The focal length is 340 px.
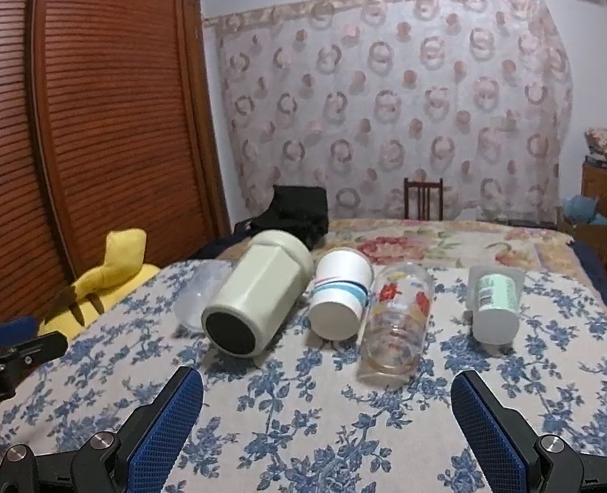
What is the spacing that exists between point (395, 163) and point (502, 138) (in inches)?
27.73

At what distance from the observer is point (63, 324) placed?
59.7 cm

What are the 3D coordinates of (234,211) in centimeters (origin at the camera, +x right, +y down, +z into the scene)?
(-51.5, -26.6, 249.0)

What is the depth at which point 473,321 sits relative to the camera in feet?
0.926

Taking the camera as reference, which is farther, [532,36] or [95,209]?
[532,36]

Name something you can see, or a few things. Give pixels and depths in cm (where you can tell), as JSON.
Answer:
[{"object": "paper cup", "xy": [339, 298], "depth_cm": 31.4}, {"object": "small white cup", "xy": [493, 301], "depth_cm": 27.5}, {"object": "glass", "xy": [397, 323]}]

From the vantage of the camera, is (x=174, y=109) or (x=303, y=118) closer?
(x=174, y=109)

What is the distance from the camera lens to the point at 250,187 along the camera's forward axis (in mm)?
2411

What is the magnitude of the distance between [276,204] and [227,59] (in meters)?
1.376

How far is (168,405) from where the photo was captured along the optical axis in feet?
0.285

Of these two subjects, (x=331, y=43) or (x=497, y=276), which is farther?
(x=331, y=43)

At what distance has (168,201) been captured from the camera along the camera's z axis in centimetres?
122.0

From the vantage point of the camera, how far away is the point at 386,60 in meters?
1.811

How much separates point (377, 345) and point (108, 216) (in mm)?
977

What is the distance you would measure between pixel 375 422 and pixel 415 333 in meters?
0.080

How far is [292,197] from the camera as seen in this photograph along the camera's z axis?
56.45 inches

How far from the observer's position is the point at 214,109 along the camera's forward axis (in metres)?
2.215

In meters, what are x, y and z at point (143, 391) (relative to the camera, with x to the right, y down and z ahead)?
(-0.161, 0.139, 0.286)
